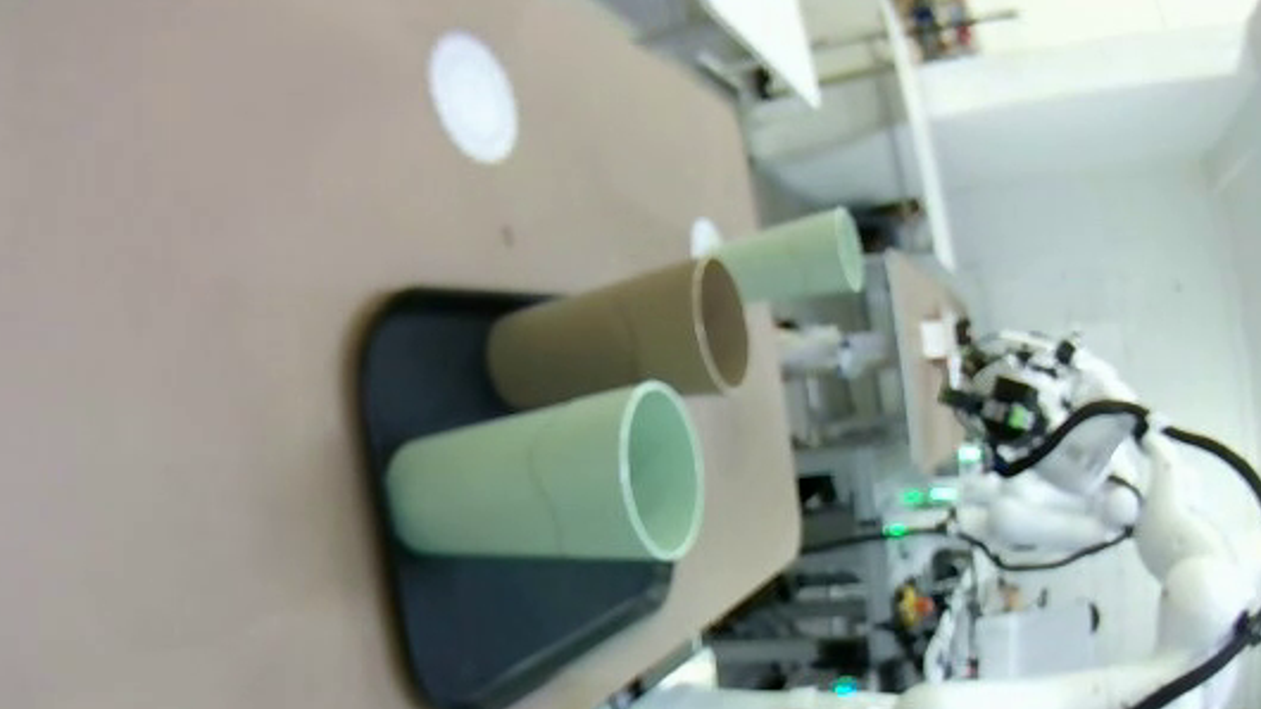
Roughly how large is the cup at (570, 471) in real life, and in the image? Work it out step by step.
Real size ≈ 17.0 cm
Endpoints: (389, 471), (700, 471)
Size in pixels = 700 - 389 = 311 px
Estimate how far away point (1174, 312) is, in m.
3.844
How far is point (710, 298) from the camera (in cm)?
53.5
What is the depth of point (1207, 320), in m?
3.769
